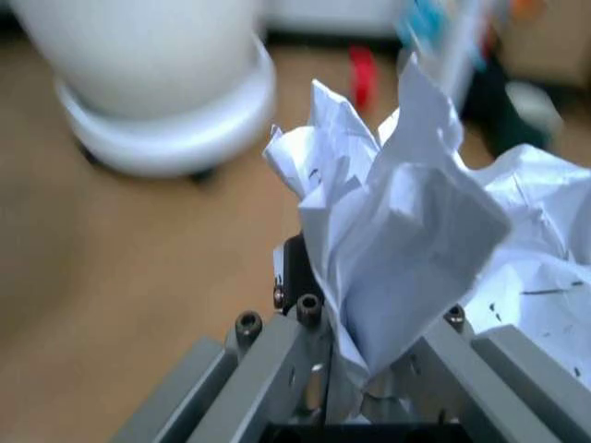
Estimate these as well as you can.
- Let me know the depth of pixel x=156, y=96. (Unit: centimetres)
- 41 centimeters
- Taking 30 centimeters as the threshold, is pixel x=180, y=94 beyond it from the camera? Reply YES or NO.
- YES
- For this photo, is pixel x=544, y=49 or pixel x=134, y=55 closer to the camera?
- pixel x=134, y=55
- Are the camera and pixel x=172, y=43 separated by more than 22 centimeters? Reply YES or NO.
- YES
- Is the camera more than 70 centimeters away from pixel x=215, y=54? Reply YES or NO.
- NO
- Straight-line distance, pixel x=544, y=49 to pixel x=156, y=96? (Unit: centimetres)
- 69 centimeters
